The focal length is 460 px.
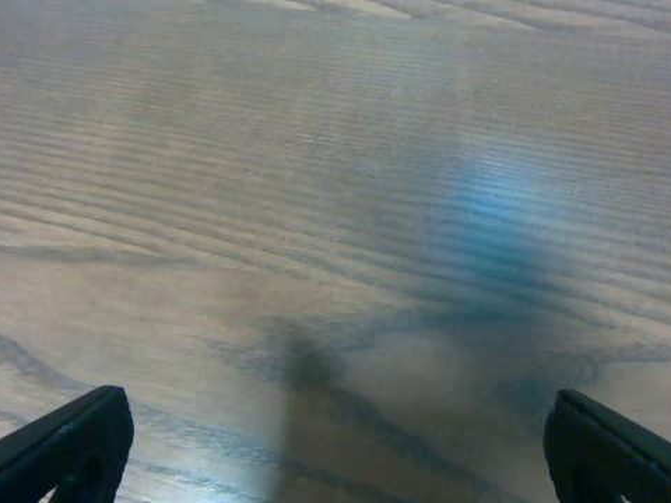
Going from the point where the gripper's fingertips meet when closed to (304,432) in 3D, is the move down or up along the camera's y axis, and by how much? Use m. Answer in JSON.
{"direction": "down", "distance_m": 0.037}

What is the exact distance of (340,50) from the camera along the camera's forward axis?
266 millimetres

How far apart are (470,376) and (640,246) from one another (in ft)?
0.329

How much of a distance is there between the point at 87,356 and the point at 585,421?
190 mm

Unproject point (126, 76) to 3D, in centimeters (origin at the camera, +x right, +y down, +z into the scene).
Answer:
(-12.3, -10.4, 26.6)

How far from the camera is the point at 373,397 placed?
0.181m

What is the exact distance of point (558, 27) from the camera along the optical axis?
10.45 inches

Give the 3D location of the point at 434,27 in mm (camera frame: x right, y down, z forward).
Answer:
(59, -134, 271)

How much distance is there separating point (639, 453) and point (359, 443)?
121 mm

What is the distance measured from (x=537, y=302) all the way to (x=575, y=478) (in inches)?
4.70

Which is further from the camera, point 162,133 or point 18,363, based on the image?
point 162,133

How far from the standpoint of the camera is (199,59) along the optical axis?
0.882 feet

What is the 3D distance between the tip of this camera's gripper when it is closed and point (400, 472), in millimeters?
92

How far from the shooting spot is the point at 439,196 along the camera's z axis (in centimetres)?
22.0

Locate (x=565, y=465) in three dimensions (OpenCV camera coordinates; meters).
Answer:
(0.045, 0.042, 0.088)

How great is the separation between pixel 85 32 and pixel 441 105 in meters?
0.227

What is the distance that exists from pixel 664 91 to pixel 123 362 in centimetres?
30.1

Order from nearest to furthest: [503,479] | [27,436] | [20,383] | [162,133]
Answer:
[27,436] → [503,479] → [20,383] → [162,133]

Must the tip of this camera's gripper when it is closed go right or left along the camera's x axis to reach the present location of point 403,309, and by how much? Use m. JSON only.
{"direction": "right", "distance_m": 0.031}

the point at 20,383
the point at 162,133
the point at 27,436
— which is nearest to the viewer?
the point at 27,436

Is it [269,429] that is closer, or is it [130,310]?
[269,429]

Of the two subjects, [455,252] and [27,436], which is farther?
[455,252]

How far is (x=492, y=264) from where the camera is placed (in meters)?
0.203

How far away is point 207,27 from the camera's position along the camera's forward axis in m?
0.281

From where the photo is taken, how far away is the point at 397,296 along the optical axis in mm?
199

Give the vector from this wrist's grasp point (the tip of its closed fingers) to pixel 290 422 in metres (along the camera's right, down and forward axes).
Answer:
(-0.017, 0.034, 0.083)

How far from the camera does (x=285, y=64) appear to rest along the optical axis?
26.3 cm
